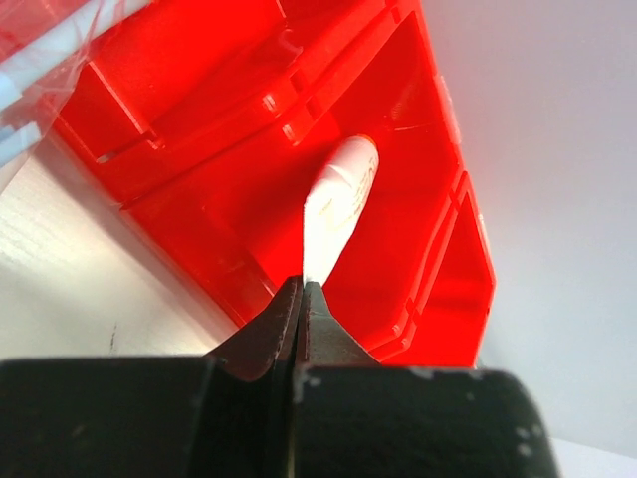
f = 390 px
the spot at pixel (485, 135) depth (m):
0.282
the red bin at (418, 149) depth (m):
0.261
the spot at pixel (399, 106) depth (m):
0.247
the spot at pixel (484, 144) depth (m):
0.289
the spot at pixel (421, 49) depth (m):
0.218
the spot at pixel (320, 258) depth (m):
0.139
